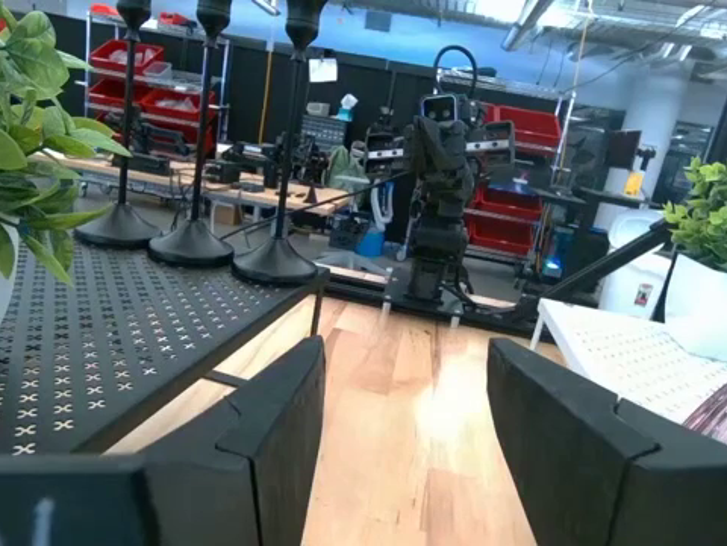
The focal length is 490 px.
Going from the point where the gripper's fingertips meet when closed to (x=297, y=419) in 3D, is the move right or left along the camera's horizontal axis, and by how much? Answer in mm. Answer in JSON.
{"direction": "left", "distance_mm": 21}

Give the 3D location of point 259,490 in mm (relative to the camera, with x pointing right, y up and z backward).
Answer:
(-13, -27, -61)

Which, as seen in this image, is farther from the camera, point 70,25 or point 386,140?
point 70,25

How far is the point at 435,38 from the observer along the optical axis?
467.3 centimetres

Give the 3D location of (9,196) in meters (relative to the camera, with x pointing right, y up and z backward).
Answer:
(-0.138, 0.030, -0.190)

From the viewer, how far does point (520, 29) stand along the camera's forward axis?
4.470 m

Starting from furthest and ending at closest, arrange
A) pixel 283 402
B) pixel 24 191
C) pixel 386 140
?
pixel 386 140
pixel 24 191
pixel 283 402

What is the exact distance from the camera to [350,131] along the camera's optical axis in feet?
16.407

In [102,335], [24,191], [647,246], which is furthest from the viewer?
[647,246]

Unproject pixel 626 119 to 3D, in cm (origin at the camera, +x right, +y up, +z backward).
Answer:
(244.0, 142.7, -452.9)

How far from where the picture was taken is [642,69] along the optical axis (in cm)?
435.4

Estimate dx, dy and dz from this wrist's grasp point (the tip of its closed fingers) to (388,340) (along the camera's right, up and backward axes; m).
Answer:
(0.023, -0.071, -0.553)

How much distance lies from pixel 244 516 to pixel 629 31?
17.043ft

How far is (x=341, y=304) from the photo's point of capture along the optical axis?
2.540 feet

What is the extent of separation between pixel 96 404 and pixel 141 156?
7.606ft

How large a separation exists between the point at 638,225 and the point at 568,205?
0.566 metres

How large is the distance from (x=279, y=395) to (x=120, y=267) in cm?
32.5

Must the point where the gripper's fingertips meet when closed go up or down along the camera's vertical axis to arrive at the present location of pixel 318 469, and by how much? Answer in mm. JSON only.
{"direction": "down", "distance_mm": 137}

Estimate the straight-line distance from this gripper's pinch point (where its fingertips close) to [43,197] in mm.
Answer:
167

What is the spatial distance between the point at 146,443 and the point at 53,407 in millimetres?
215

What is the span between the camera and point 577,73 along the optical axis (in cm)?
444.0

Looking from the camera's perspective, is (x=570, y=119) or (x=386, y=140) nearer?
(x=386, y=140)

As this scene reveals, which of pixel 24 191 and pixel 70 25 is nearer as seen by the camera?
pixel 24 191

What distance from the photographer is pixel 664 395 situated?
0.303 m

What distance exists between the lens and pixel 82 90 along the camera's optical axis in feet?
15.921

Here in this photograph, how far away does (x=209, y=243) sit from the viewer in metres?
0.406

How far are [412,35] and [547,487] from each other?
519.0 centimetres
